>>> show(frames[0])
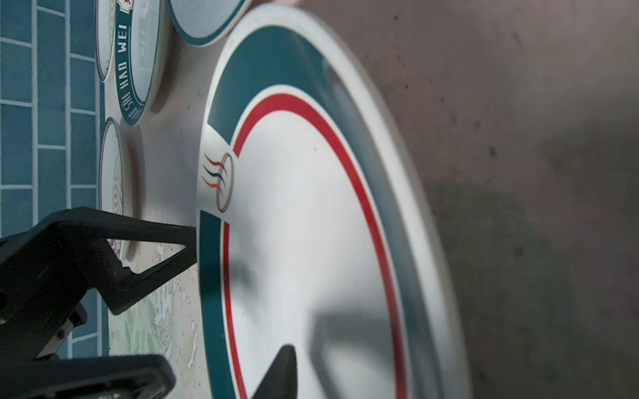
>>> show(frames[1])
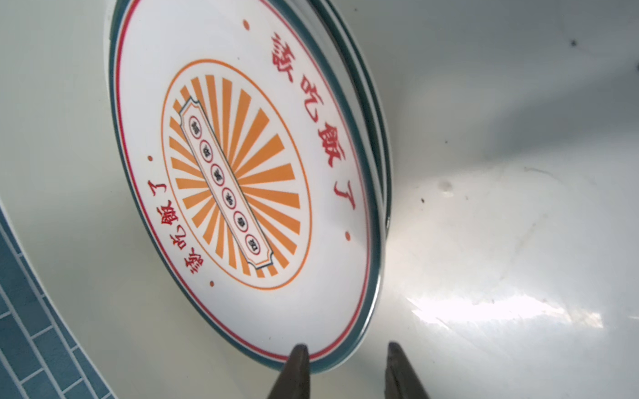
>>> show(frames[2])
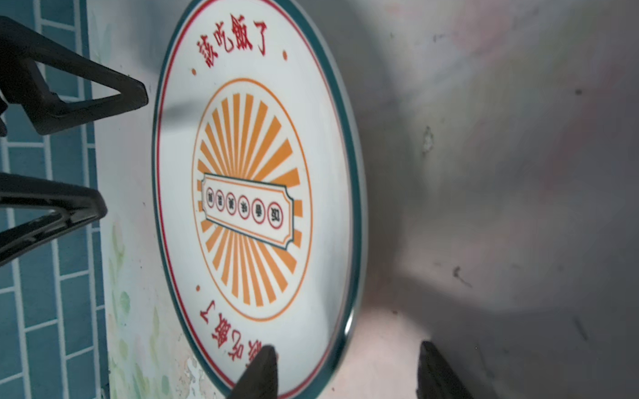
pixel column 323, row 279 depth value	11.8 centimetres
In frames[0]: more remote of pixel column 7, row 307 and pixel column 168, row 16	Pixel column 168, row 16
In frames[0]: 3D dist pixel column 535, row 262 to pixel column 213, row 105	13.7 centimetres
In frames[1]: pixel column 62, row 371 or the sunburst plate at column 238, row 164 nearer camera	The sunburst plate at column 238, row 164
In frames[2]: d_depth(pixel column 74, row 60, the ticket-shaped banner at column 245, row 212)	3.6 centimetres
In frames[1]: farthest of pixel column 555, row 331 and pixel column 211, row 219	Pixel column 211, row 219
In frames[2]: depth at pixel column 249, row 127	14.6 centimetres
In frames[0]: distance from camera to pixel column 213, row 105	14.5 centimetres
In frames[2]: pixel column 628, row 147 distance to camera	5.8 centimetres
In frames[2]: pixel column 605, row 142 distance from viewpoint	6.0 centimetres
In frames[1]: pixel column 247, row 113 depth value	12.5 centimetres
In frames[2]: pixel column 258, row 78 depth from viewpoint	13.3 centimetres
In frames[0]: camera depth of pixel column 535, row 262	6.8 centimetres
